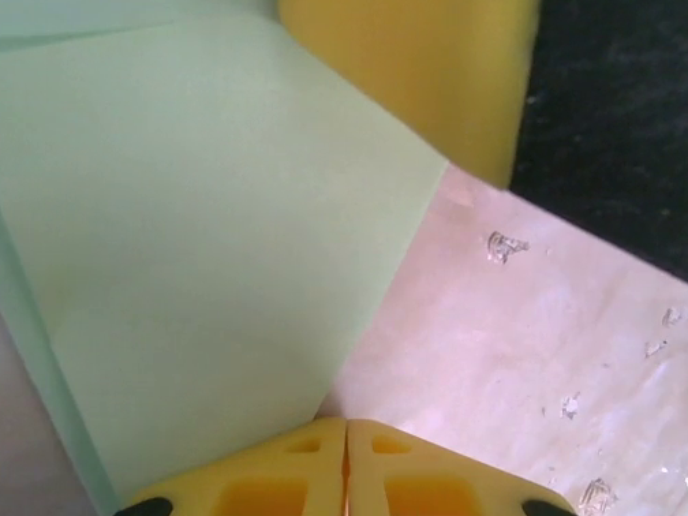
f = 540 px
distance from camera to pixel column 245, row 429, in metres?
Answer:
0.083 m
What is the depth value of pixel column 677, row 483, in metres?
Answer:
0.191 m
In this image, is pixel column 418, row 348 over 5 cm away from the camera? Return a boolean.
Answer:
True
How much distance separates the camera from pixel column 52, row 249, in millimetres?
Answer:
62 mm
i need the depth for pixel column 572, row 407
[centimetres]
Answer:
13.6 cm
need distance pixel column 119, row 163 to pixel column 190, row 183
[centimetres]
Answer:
0.9 cm
